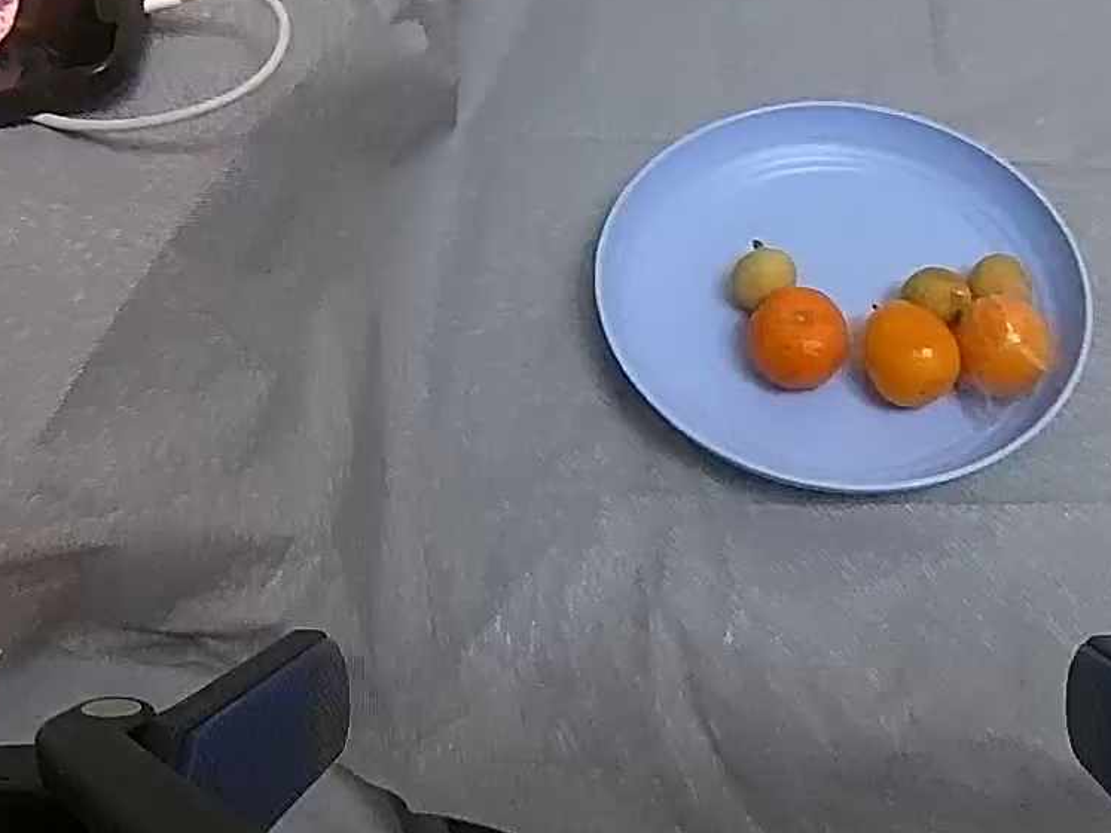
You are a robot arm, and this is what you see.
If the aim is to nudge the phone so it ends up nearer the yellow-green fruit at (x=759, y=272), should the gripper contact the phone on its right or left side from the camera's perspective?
Left.
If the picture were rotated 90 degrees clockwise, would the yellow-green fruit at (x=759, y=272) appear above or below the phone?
Below.
